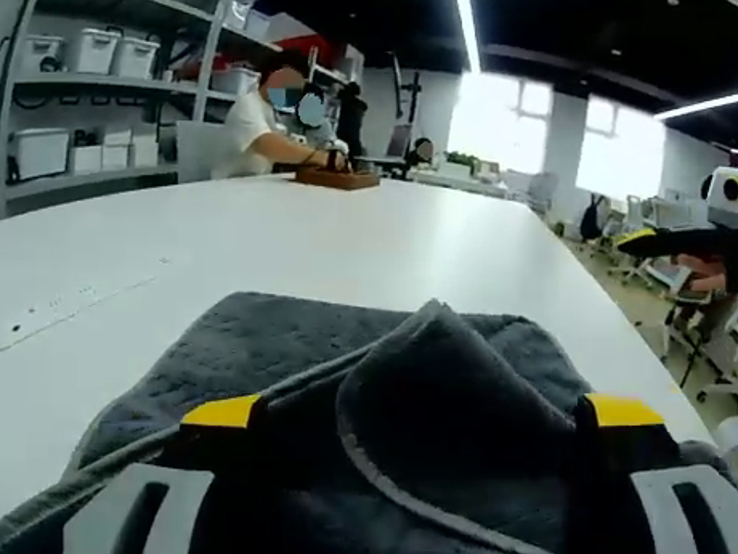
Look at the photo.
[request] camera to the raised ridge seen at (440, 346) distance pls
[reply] Roughly 0.130 metres from the viewpoint.
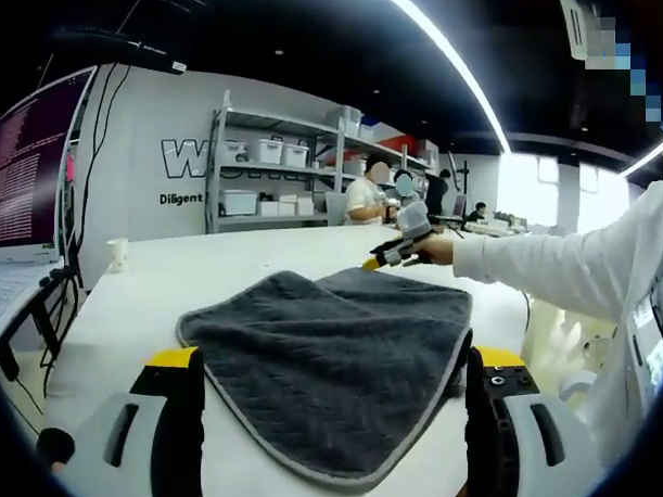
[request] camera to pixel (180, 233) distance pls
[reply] Roughly 2.273 metres from the viewpoint.
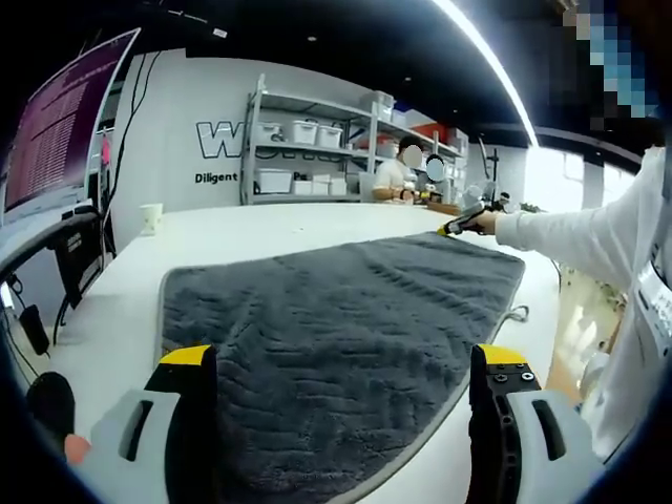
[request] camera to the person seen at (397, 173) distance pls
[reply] Roughly 1.803 metres from the viewpoint.
